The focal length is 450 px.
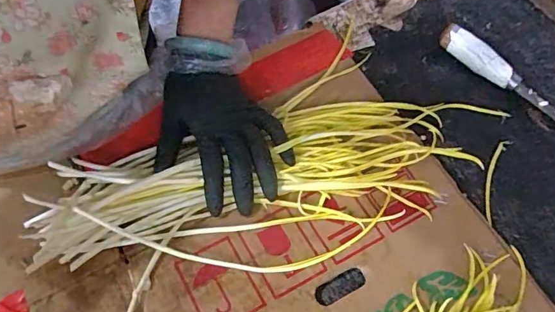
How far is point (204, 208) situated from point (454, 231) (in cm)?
22.5

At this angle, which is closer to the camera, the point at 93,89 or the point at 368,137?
the point at 93,89

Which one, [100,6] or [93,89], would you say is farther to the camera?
[93,89]

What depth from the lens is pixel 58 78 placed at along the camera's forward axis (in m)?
0.27

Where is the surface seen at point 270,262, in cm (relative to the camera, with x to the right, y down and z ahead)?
(-0.6, 9.2, 37.8)

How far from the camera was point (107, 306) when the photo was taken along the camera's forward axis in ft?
1.17

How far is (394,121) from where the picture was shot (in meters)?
0.45

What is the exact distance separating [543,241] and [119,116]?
16.17 inches

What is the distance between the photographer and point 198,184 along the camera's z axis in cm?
39.3

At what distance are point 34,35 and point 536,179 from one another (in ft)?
1.43

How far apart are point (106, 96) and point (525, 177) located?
0.39 m

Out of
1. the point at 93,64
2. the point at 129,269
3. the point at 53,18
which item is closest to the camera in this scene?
the point at 53,18

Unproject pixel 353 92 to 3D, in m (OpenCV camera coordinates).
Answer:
(0.080, -0.064, 0.471)

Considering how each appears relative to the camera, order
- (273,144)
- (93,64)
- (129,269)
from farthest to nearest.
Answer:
(273,144), (129,269), (93,64)

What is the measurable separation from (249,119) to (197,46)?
3.26 inches

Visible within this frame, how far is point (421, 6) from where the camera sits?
21.42 inches

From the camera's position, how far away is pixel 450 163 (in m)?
0.44

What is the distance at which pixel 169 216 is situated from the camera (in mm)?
387

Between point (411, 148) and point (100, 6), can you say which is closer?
point (100, 6)

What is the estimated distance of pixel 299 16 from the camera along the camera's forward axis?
1.11 meters

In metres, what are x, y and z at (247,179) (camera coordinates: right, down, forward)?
(-0.026, 0.022, 0.394)

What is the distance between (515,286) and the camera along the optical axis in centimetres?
36.5

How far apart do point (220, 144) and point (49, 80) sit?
0.16 metres
